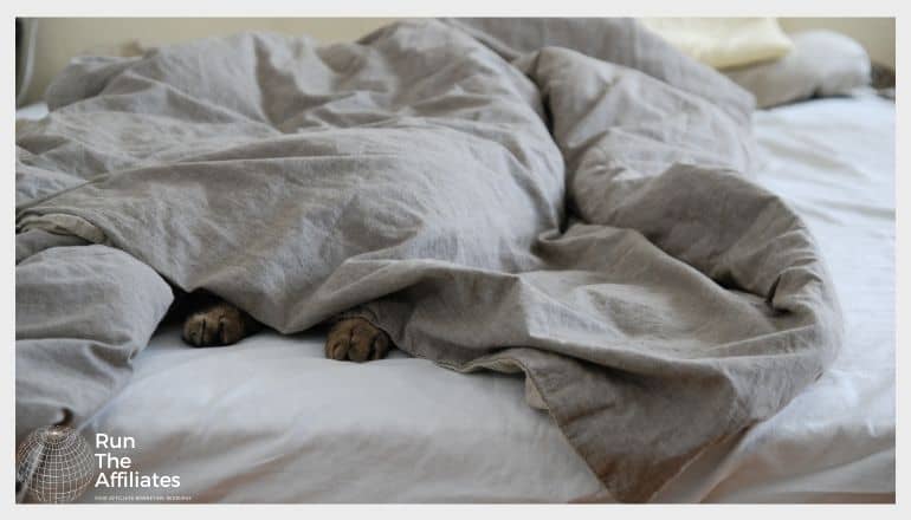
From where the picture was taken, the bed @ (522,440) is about 973 millimetres away.
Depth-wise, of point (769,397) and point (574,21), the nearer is point (769,397).
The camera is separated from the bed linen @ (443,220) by 1106 millimetres.
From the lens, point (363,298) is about 1049 millimetres away.
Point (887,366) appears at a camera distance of 1043 millimetres.
